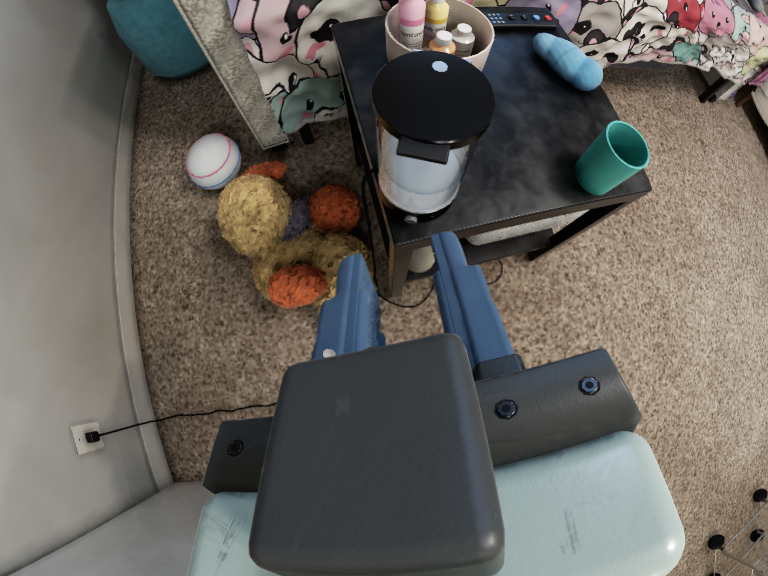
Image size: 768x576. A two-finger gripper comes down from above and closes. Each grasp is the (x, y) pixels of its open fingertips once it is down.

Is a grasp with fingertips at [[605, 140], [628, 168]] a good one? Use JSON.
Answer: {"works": false, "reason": "too_narrow"}

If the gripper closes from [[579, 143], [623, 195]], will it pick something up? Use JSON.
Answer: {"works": false, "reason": "slips"}

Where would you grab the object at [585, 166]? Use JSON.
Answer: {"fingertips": [[594, 129], [637, 180]]}

